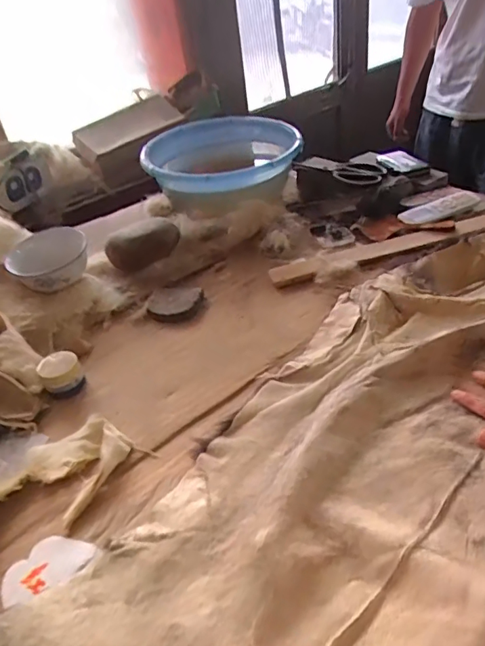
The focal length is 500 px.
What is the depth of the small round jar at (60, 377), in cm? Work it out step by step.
Edge pixels: (52, 353), (70, 396)
True size ~ 6.6 cm
Size in the image = sqrt((70 - 52)**2 + (396 - 353)**2) = 47 px
Depth = focal length * true size / size in the image = 500 * 6.6 / 47 = 70.2 cm
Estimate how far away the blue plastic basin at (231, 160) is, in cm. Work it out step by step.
Edge pixels: (146, 172), (301, 134)
True size ~ 34.3 cm
Size in the image = sqrt((301 - 146)**2 + (172 - 134)**2) = 160 px
Depth = focal length * true size / size in the image = 500 * 34.3 / 160 = 107.2 cm
